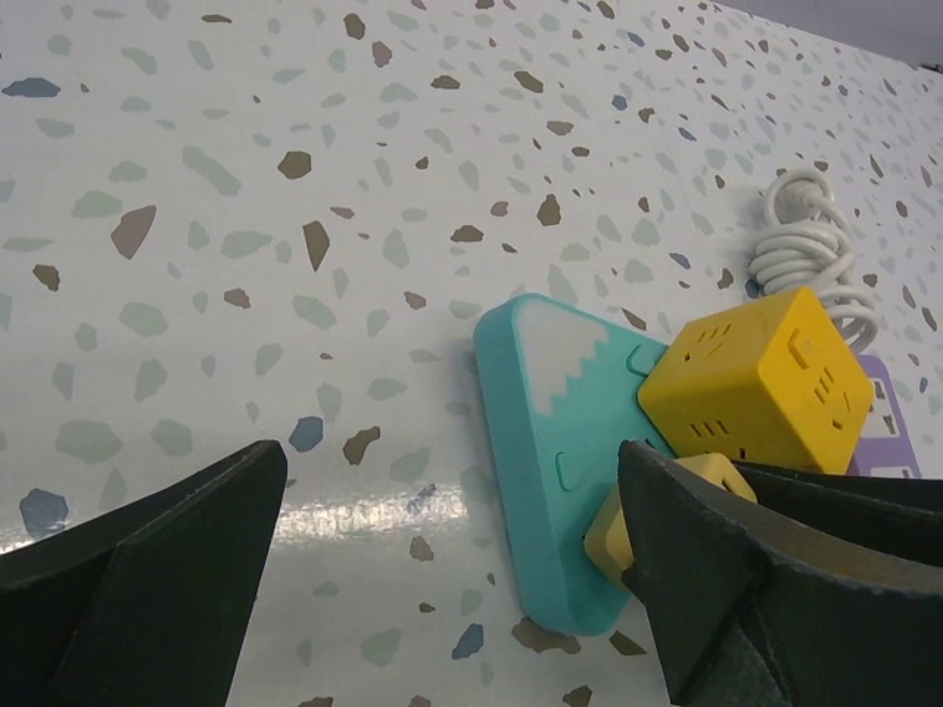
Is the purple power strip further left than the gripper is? Nope
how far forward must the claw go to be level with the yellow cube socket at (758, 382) Approx. 4.5 cm
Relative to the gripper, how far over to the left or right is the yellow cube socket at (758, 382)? 10.5 cm to the right
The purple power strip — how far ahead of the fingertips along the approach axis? Approx. 8.0 cm
